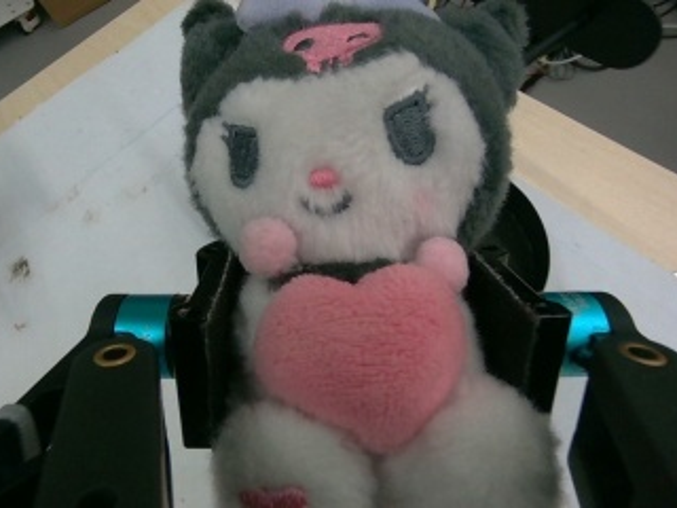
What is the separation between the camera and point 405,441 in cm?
6.8

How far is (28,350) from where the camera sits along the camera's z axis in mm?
339

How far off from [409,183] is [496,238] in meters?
0.270

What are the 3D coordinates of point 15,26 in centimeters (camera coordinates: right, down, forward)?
(-123.3, -87.2, 164.2)

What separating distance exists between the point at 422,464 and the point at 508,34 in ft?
0.257

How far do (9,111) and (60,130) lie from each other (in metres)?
0.114

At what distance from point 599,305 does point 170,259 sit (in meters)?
0.329

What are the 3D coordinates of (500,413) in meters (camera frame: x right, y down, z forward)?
(0.024, 0.024, 0.072)

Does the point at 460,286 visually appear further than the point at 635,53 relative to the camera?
No

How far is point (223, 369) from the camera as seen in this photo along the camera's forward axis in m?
0.080

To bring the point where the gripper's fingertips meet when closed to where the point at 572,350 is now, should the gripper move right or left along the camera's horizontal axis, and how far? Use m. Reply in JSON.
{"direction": "right", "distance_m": 0.041}

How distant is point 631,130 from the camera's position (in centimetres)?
111.4

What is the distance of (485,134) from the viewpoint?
0.080m

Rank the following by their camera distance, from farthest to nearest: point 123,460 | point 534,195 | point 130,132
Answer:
point 130,132
point 534,195
point 123,460

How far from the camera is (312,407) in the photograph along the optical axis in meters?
0.069

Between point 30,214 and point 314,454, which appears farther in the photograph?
point 30,214

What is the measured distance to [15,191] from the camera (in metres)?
0.417

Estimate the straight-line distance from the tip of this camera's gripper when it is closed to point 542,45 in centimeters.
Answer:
12.5

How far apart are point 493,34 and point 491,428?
69 mm

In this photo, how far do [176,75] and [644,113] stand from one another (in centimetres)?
111.1

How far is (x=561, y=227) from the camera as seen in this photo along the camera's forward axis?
0.336m

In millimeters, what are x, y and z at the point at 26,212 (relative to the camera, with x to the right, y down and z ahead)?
(-291, -39, 403)

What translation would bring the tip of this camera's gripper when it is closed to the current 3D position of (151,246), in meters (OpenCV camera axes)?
(-0.153, -0.013, 0.254)

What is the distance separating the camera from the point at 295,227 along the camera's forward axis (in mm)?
78

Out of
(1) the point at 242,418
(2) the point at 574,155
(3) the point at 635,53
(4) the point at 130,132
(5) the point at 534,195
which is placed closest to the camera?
(1) the point at 242,418

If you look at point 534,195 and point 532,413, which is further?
point 534,195

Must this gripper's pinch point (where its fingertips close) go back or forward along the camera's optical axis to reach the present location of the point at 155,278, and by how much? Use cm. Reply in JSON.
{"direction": "forward", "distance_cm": 24.0}
